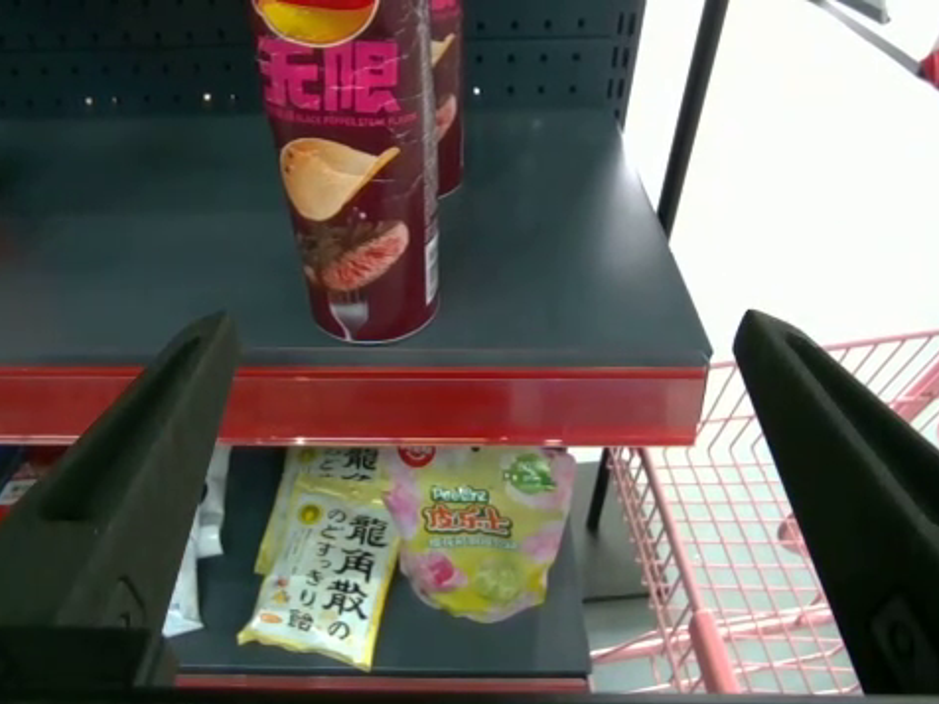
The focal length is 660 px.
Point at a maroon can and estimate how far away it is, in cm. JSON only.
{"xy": [342, 48], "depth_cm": 22.2}
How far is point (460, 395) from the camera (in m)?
0.309
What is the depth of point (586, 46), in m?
0.494
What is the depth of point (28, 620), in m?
0.064
